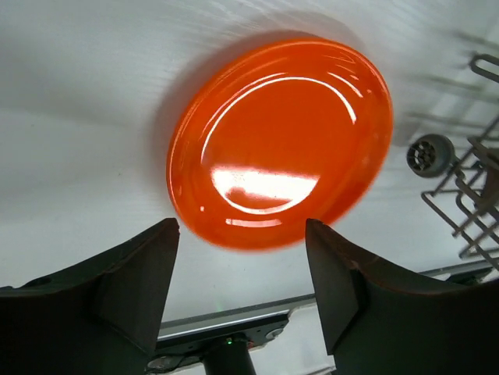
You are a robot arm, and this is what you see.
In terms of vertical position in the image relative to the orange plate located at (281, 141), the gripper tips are further down.
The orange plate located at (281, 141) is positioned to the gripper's right.
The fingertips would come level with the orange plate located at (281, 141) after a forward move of 2.9 in.
